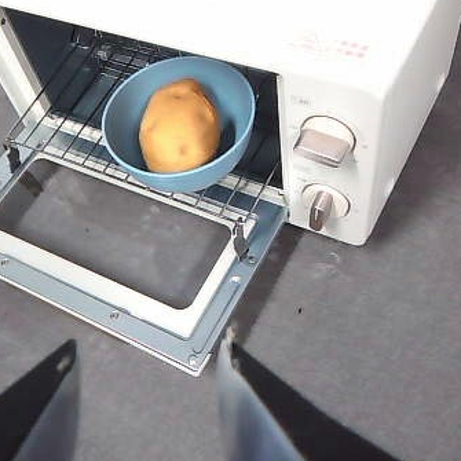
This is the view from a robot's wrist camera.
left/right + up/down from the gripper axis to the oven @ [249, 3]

It's 6.8 cm to the right and 6.7 cm up in the gripper's frame.

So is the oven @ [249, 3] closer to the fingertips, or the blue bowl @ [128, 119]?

It's the oven that's closer.

